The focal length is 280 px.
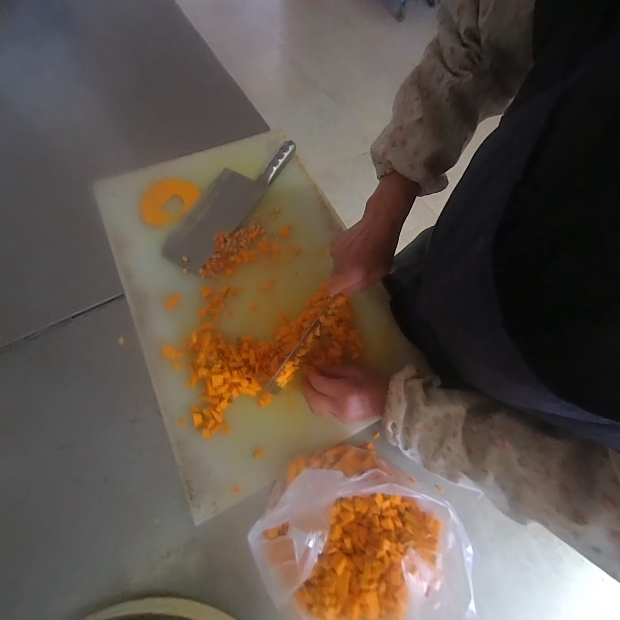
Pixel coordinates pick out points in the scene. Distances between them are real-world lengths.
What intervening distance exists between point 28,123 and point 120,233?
99.2cm

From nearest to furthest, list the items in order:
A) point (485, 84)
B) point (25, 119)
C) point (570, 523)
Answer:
1. point (570, 523)
2. point (485, 84)
3. point (25, 119)

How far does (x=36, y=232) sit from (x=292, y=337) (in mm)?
1272

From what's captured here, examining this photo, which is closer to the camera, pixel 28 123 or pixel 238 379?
pixel 238 379

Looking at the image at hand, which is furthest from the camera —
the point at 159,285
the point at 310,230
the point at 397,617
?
the point at 310,230

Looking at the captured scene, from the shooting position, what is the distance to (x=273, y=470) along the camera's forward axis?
347 millimetres

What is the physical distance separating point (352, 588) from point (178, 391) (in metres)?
0.303

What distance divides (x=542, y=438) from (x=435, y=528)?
6.41 inches

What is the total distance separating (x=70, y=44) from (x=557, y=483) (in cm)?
159.2

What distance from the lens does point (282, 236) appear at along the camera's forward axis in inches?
18.96

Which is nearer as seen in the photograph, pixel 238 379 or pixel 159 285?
pixel 238 379

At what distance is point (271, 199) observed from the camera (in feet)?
1.653

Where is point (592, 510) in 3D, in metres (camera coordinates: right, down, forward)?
(0.211, 0.150, 0.206)

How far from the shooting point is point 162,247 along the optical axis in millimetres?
461

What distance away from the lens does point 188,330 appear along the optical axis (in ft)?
1.339

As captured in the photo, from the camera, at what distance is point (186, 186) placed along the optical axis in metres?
0.515

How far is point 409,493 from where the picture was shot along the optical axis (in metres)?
0.287

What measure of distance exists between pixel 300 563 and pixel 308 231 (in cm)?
43.4

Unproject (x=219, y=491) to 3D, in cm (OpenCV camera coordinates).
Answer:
(-11.0, 22.1, 33.6)

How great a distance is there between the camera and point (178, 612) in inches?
10.53

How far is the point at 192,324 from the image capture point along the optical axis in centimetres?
41.1

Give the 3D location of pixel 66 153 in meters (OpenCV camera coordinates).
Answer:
(-0.945, -0.608, 1.073)

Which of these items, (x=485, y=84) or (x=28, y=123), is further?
(x=28, y=123)
